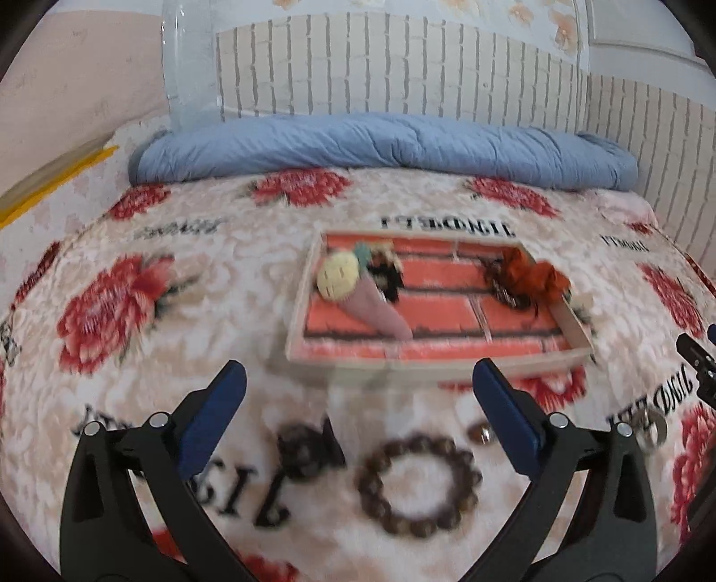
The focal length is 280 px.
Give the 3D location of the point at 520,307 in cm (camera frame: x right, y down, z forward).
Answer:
(20.9, 2.9, 31.2)

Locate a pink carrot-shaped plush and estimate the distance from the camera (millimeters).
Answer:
(381, 308), 287 millimeters

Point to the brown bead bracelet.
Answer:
[418, 485]

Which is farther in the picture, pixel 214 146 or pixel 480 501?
pixel 214 146

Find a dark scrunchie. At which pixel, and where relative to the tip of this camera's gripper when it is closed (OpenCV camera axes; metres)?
[388, 274], offset (0.036, -0.047, 0.193)

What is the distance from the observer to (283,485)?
0.17 metres

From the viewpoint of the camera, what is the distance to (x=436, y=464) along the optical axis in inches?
7.19

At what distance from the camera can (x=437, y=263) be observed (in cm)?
38.9

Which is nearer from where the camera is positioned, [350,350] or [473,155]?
[350,350]

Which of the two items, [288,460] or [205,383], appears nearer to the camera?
[288,460]

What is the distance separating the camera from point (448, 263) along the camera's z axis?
1.287 ft

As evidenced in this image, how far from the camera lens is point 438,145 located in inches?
28.31

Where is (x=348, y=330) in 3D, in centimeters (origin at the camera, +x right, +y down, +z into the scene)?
(-0.9, 4.7, 28.7)

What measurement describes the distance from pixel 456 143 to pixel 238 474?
2.935 feet

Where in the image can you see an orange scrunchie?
(532, 278)

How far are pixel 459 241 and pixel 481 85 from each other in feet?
3.37

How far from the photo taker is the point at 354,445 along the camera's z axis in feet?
0.65

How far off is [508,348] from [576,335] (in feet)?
0.33

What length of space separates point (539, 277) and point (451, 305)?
116mm

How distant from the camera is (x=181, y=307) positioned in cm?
30.6

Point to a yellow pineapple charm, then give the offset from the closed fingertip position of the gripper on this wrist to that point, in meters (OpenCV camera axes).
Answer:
(338, 274), offset (-0.020, -0.046, 0.165)

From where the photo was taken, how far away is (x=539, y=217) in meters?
0.54
